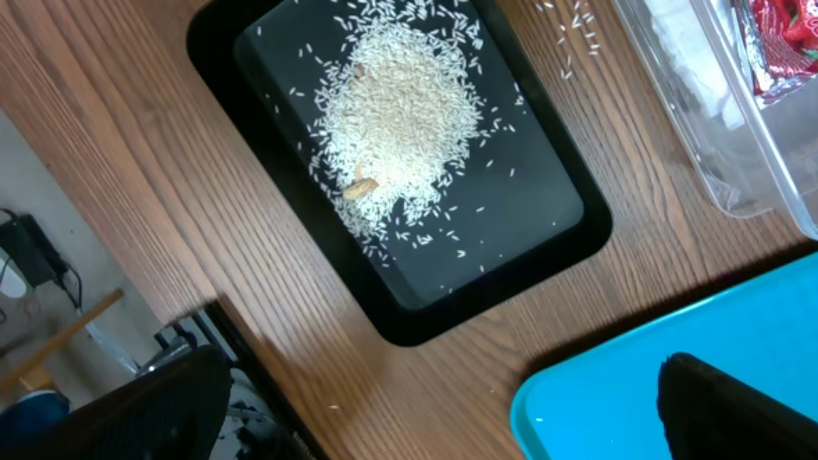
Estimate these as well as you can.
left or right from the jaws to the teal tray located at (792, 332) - Right.
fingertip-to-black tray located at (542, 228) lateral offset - Right by 7 cm.
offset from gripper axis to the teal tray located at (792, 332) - Right by 27 cm and down by 17 cm.
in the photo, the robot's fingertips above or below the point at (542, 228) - Below.
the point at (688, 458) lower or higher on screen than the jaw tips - Lower.
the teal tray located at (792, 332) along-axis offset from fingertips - 21 cm.
